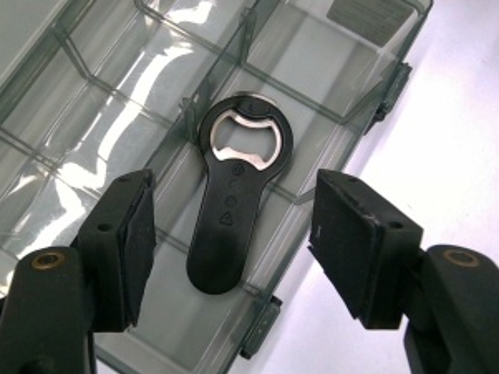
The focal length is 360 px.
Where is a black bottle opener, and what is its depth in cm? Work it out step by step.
Pixel: (239, 172)
Edges: (232, 287), (250, 94)
Span in the image = sqrt((250 - 232)**2 + (287 - 94)**2) = 194 px
Real span ~ 9.4 cm
Depth = focal length * real span / span in the image = 360 * 9.4 / 194 = 17.4 cm
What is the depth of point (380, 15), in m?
0.17
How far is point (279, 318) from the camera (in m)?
0.17
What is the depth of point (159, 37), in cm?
19.1
